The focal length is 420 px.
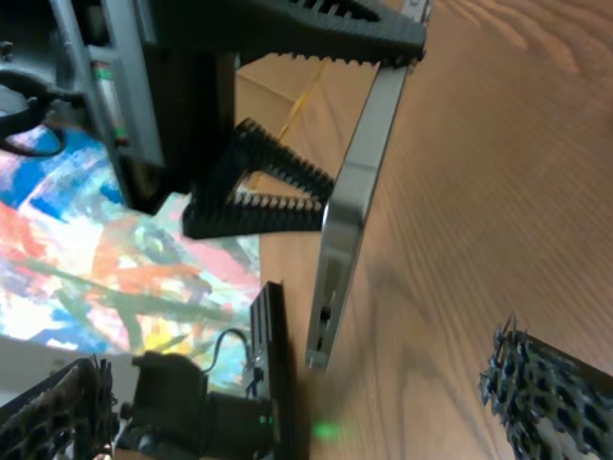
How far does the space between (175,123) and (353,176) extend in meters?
0.08

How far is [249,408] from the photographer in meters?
0.42

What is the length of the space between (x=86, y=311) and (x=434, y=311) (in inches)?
41.63

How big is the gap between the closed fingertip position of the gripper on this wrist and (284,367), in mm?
392

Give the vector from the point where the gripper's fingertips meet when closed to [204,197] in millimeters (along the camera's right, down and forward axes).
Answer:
(-39, -48, 82)

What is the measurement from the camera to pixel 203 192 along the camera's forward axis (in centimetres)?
17.9

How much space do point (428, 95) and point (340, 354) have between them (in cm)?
26.7

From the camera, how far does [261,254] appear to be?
0.69 m

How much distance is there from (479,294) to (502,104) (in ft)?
0.49

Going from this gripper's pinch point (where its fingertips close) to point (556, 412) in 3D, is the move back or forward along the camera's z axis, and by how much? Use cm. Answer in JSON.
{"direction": "back", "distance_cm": 2.2}

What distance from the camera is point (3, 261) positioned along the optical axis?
3.148 ft

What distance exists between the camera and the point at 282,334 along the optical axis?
1.663ft

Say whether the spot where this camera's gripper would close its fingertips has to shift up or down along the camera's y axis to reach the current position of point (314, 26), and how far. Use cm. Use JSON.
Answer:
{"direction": "up", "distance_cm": 9.2}

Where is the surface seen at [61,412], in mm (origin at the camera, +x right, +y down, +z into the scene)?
(-48, 36, 79)

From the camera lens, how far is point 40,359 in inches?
13.37

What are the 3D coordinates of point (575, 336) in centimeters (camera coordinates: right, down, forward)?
(13.7, 5.5, 21.8)

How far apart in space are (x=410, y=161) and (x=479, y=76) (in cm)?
9.3

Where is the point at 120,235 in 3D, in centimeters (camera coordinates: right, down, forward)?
(-43.6, 1.3, 94.8)

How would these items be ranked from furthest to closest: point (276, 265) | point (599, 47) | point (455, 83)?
point (276, 265), point (455, 83), point (599, 47)

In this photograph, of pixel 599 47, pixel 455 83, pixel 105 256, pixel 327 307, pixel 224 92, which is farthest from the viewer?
pixel 105 256

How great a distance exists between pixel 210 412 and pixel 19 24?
36.0 cm

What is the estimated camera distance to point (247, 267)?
104.8 cm

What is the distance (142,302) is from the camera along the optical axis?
109.2cm

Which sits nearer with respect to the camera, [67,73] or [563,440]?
[563,440]

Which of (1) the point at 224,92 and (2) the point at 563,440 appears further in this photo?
(1) the point at 224,92

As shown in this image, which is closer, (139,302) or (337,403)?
(337,403)

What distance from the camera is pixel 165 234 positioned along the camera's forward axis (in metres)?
0.96
